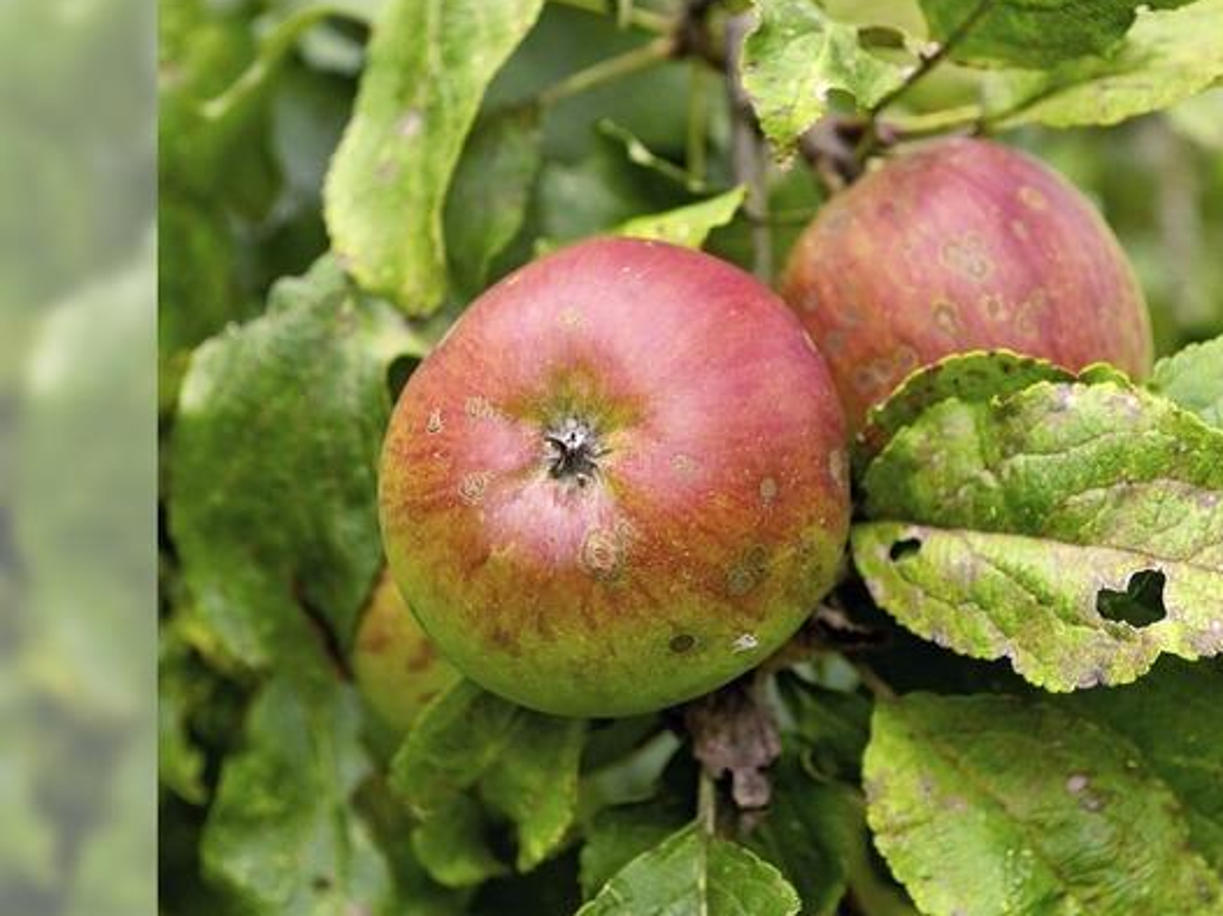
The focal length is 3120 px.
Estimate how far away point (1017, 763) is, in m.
0.497
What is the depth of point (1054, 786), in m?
0.494
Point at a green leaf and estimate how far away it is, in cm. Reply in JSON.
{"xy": [1073, 533], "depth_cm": 47.4}
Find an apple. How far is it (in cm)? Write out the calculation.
Position in the image: (617, 480)
Opposite edges: (463, 670), (766, 289)
Apparent size = sqrt((766 - 463)^2 + (670 - 289)^2) = 487 px
True size ≈ 7.3 cm
Depth = focal length * true size / apparent size = 3120 * 7.3 / 487 = 46.8 cm
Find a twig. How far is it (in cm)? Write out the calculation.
Position in the image: (747, 149)
Opposite edges: (731, 17), (766, 280)
Apparent size = sqrt((766 - 731)^2 + (280 - 17)^2) = 265 px
True size ≈ 5.0 cm
Depth = focal length * true size / apparent size = 3120 * 5.0 / 265 = 58.9 cm
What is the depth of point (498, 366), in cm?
47.0
